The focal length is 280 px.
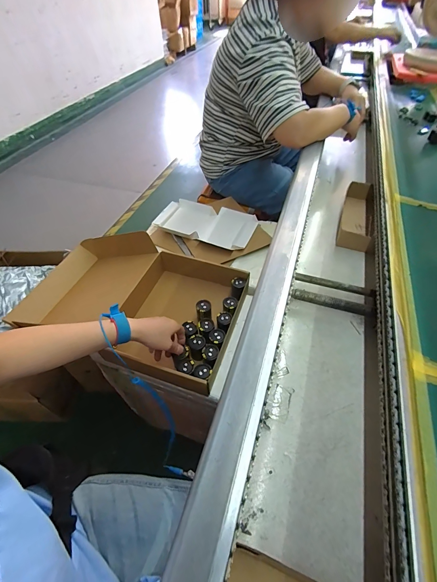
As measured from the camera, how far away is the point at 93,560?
13.13 inches

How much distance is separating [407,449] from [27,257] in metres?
1.223

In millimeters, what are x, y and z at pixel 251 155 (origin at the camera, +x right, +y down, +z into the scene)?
(118, -480, 996)

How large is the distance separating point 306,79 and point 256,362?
3.856 ft

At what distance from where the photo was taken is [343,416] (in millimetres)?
410

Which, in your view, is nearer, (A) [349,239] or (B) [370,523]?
(B) [370,523]

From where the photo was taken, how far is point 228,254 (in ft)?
2.624

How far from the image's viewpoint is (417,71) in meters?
1.099

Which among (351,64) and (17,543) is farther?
(351,64)

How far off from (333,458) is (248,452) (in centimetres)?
16.4

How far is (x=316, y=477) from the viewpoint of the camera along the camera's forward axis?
363 mm

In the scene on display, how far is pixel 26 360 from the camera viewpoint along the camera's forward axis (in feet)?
1.218

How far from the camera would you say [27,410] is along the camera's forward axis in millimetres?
991

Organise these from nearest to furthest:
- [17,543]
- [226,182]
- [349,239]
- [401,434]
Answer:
[17,543] < [401,434] < [349,239] < [226,182]

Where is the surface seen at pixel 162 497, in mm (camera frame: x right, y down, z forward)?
(-79, 290, 396)

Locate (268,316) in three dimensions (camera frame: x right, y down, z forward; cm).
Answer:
(6.9, 3.5, 38.8)

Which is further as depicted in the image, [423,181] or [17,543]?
[423,181]

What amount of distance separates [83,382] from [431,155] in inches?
49.70

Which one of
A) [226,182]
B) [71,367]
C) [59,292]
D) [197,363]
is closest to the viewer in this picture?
[197,363]

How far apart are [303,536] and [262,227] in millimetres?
746

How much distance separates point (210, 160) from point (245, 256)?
45.7 centimetres

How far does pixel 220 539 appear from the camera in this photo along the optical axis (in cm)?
24.0

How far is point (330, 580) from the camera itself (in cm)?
30.5
